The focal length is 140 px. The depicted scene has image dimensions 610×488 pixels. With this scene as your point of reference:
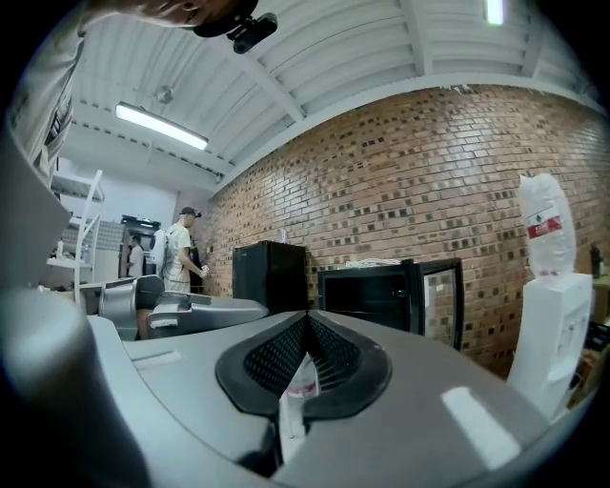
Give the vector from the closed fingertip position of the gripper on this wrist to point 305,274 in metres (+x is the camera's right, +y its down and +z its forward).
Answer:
(0.000, 0.188, 0.939)

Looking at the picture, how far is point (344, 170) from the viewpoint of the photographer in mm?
1008

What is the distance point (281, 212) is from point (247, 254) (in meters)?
0.581

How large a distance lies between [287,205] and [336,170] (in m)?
0.526

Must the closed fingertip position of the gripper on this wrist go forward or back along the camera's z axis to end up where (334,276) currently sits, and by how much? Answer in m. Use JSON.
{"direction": "forward", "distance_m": 0.451}

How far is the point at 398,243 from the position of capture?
75.6cm

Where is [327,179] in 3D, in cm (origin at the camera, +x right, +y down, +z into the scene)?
(16.5, -48.9, 107.9)

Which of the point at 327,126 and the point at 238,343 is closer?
the point at 238,343

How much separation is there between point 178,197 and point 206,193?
84.6 cm

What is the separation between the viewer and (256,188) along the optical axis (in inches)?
63.18

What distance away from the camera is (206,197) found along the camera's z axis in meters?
2.631

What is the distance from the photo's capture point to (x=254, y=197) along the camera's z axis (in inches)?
62.60

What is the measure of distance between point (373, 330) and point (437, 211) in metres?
0.942

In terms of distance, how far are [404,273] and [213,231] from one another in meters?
2.560

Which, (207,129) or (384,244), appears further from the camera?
(207,129)

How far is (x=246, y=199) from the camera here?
1694mm

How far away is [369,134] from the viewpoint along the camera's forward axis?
92.2 centimetres

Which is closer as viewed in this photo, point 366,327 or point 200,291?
point 366,327

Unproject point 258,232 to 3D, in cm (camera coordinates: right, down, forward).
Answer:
(-49.8, -9.8, 145.6)

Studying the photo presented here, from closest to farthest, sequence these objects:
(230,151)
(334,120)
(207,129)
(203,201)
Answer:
(334,120), (207,129), (230,151), (203,201)

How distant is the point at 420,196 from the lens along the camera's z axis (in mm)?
708

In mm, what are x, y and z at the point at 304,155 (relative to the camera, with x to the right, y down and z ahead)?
(-19, -820, 1257)

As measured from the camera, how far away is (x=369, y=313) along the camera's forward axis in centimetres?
70.6

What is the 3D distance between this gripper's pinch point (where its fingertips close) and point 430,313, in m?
0.528

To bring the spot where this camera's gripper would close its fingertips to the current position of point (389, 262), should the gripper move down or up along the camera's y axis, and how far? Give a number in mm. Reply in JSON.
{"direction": "down", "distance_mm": 53}

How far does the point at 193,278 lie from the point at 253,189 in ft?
6.440

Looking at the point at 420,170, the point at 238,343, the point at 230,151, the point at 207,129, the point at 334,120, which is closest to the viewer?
the point at 238,343
